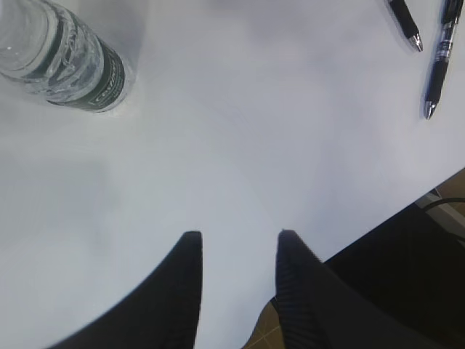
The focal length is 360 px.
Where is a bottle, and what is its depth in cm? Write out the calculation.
Location: (52, 54)
Edge pixels: (41, 95), (76, 17)
Apparent size = √((76 - 41)² + (95 - 17)²) = 85 px
Physical size ≈ 5.4 cm
Distance = focal length · physical size / apparent size = 360 · 5.4 / 85 = 22.9 cm
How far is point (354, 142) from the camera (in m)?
0.349
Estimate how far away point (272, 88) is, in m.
0.345
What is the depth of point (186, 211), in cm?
34.9
